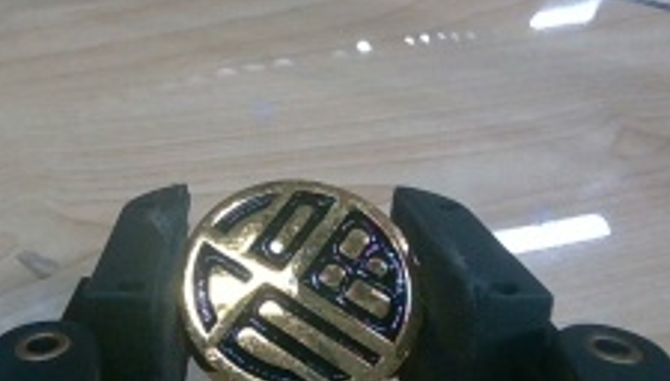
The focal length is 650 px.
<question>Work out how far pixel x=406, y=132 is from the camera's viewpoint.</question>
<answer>18.7 centimetres.</answer>
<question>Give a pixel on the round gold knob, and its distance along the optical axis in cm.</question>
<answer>x=299, y=296, 7.8 centimetres</answer>
